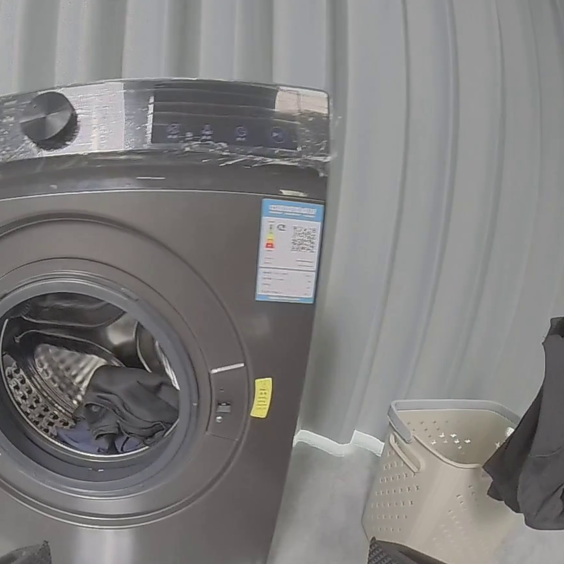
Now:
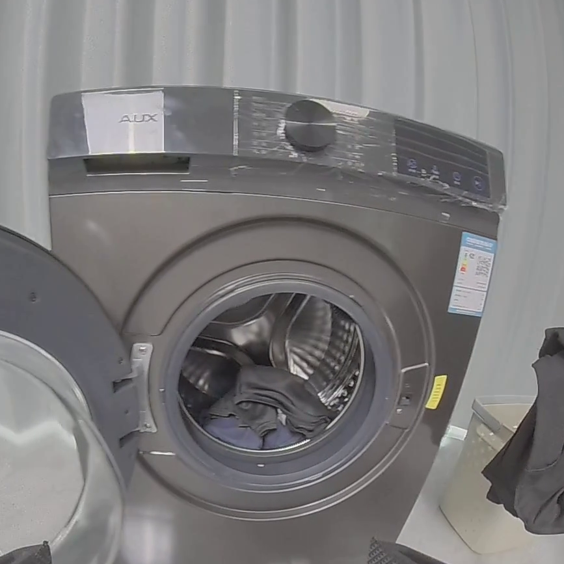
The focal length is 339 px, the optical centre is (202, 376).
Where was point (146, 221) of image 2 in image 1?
out of view
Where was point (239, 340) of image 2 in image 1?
[114, 340]
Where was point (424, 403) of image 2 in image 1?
[249, 411]
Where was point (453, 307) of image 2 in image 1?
[263, 294]
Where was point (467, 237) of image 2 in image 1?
[270, 204]
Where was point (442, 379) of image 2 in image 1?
[265, 383]
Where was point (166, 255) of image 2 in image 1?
out of view
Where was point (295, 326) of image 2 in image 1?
hidden
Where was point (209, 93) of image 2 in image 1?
out of view
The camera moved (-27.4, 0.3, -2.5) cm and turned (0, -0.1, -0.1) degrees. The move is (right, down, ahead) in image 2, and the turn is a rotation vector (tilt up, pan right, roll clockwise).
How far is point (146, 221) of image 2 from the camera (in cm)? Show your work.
In image 1: out of view, so can't triangulate
Depth ≈ 36.2 cm
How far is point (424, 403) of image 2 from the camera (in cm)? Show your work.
In image 1: (249, 411)
Lens distortion: too large to triangulate
Depth ≈ 45.5 cm
